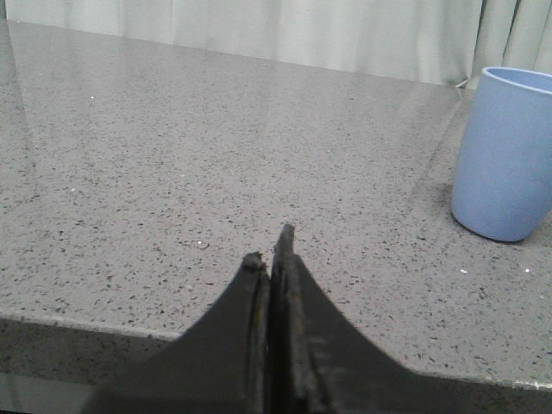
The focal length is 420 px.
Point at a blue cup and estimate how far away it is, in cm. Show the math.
Pixel: (503, 180)
Edge pixels: (501, 67), (501, 241)
Size in pixels = 241 - 67 = 174 px
Physical size ~ 12.1 cm
Distance from the camera = focal length * physical size / size in pixels = 420 * 12.1 / 174 = 29.2 cm
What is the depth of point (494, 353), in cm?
20.3
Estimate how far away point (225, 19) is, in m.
0.724
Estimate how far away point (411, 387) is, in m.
0.062
